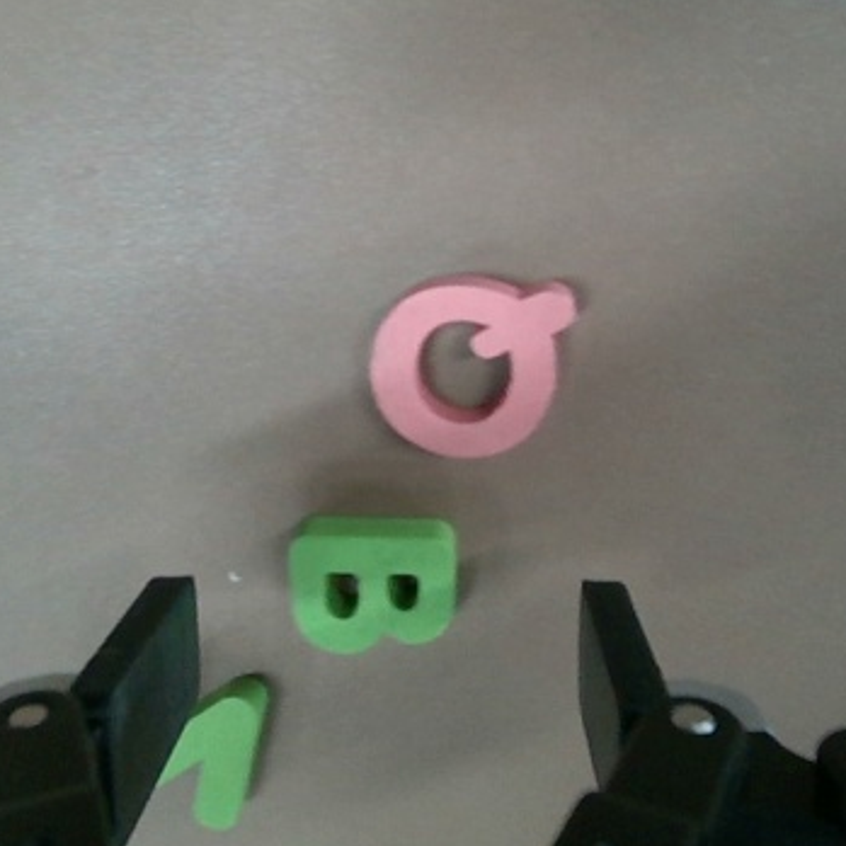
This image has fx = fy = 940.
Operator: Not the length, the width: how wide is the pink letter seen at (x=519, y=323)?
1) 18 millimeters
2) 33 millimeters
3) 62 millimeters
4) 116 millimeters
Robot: 2) 33 millimeters
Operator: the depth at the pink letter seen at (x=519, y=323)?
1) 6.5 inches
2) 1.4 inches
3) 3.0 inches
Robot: 1) 6.5 inches
